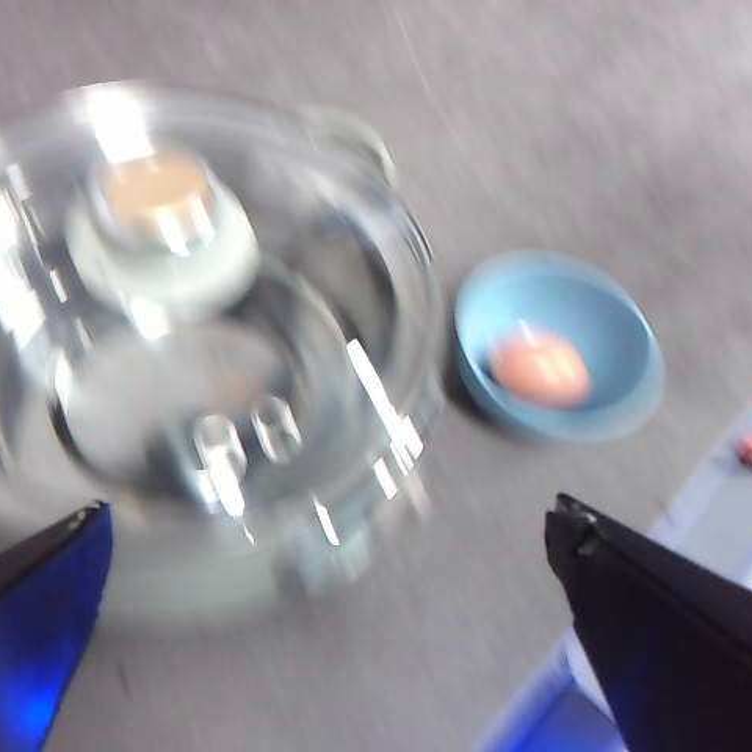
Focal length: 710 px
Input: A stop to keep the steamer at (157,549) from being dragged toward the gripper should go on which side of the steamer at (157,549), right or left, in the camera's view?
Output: right
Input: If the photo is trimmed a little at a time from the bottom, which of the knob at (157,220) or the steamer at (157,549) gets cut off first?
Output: the steamer
